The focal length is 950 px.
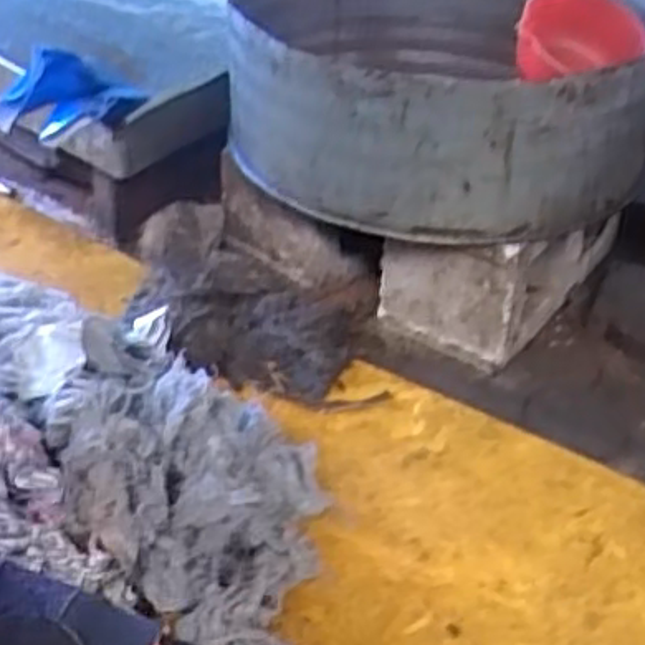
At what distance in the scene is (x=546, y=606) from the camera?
0.892 m

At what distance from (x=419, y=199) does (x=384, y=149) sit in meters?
0.070

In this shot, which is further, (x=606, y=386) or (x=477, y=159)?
(x=606, y=386)

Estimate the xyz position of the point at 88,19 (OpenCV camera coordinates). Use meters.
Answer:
(-0.418, -0.542, 1.690)

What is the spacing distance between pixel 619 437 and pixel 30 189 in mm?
935

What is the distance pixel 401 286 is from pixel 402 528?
1.087 feet

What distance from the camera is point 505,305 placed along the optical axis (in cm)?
108.7

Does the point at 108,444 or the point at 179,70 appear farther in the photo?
the point at 179,70

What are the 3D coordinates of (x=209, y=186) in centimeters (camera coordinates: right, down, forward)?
(-16.2, -19.5, 135.4)

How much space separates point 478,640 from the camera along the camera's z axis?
864mm

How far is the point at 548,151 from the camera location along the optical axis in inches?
38.90

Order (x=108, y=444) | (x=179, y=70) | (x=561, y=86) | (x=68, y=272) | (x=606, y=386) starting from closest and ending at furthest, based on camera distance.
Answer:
(x=108, y=444)
(x=561, y=86)
(x=606, y=386)
(x=68, y=272)
(x=179, y=70)

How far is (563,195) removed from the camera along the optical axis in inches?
40.97

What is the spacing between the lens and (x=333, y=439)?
1.052m

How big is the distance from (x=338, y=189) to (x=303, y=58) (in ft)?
0.481

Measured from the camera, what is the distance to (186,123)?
129.3 cm

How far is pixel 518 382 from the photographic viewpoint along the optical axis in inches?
44.98

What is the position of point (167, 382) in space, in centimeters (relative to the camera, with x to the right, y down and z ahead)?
(-14.5, 5.6, 90.1)

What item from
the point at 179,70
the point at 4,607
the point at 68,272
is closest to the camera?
the point at 4,607

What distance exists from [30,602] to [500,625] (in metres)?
0.654

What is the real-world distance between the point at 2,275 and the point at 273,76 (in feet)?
1.191

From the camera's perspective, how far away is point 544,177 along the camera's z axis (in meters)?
1.005
